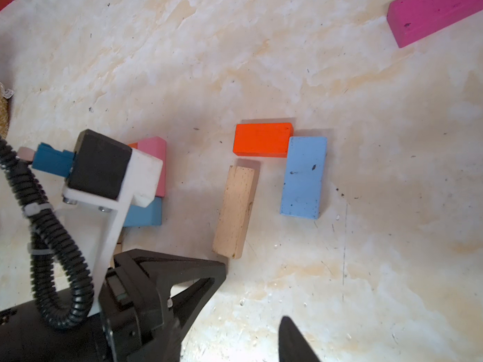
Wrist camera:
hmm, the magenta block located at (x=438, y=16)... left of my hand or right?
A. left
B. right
B
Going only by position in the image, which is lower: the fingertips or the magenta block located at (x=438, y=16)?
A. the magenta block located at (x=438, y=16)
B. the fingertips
B
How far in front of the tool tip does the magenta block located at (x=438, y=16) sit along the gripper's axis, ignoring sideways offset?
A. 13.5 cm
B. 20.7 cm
A
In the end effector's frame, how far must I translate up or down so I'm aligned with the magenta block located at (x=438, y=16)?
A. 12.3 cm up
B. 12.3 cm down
A
